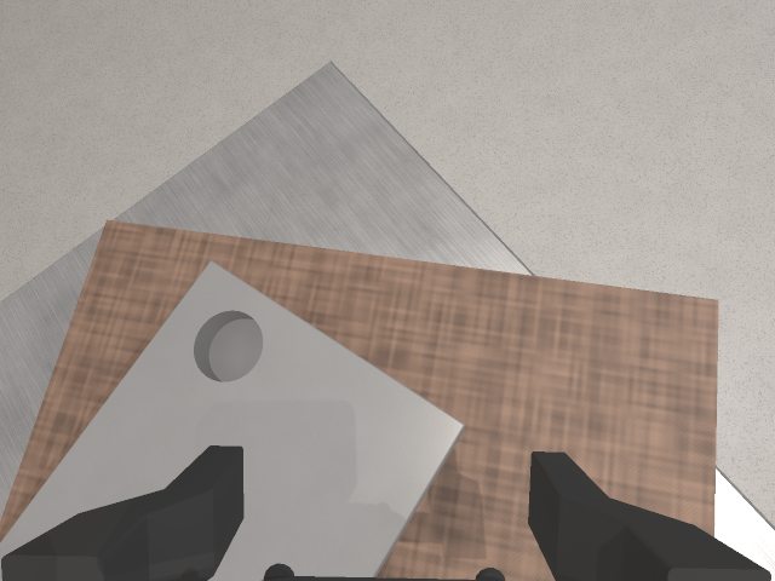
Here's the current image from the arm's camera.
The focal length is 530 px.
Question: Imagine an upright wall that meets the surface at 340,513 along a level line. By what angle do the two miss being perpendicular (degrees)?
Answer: 0 deg

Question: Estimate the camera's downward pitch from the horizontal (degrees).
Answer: 72 deg

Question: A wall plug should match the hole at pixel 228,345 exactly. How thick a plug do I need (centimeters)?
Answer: 3 cm

